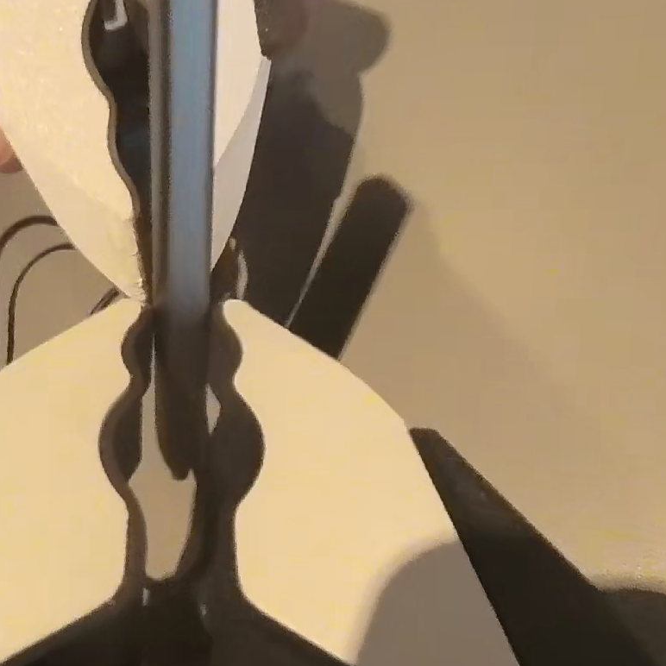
camera-to-point (x=543, y=262) distance: 19 cm
Euclidean point (x=348, y=382)–point (x=543, y=262): 10 cm
farther of point (x=5, y=205) and point (x=598, y=291): point (x=5, y=205)
point (x=348, y=382) depth value: 10 cm
point (x=409, y=466) distance to camera: 9 cm
